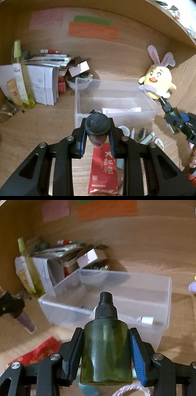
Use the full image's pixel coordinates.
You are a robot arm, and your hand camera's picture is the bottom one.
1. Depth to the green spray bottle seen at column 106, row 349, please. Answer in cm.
9.0 cm.
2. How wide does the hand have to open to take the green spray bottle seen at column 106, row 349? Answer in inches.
1.4 in.
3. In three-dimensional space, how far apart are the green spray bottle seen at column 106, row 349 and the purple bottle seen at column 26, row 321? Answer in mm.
170 mm.
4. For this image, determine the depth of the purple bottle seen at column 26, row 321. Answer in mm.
196 mm.
